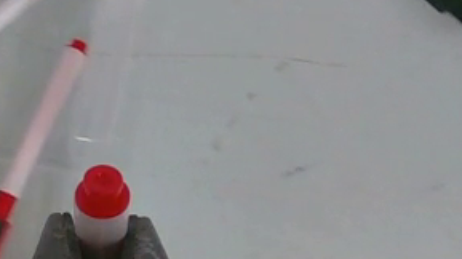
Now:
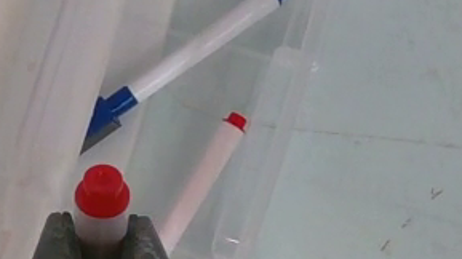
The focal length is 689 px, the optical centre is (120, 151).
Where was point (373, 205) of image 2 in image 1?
[202, 111]
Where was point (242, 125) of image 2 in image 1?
[84, 50]
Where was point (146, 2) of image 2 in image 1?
out of view
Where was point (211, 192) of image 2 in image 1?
[62, 116]
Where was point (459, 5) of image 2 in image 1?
out of view
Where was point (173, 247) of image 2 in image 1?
[32, 168]
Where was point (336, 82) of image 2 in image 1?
[160, 12]
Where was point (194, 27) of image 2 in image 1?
out of view
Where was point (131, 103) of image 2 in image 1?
out of view
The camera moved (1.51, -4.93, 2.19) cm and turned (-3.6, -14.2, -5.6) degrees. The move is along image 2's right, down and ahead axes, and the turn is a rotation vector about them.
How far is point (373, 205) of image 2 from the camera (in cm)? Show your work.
Match in image 1: (202, 111)
Lens distortion: small
Corrected for the turn = (202, 111) rotated by (3.6, 14.2, 5.6) degrees = (391, 81)
Disparity in y = 81 − 205 = -124 px
Pixels from centre = 81 − 151 = -70 px
Depth = (focal length × move down − pixels from centre × move ahead) ÷ disparity = (689 × (-4.93) − (-70) × 2.19) ÷ (-124) = (-3396.77 − (-153.3)) ÷ (-124) = -3243.47 ÷ (-124) = 26.2 cm
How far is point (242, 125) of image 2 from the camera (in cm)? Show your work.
Match in image 1: (84, 50)
Lens distortion: small
Corrected for the turn = (84, 50) rotated by (3.6, 14.2, 5.6) degrees = (270, 8)
Disparity in y = 8 − 125 = -117 px
Pixels from centre = 8 − 151 = -143 px
Depth = (focal length × move down − pixels from centre × move ahead) ÷ disparity = (689 × (-4.93) − (-143) × 2.19) ÷ (-117) = (-3396.77 − (-313.17)) ÷ (-117) = -3083.6 ÷ (-117) = 26.4 cm
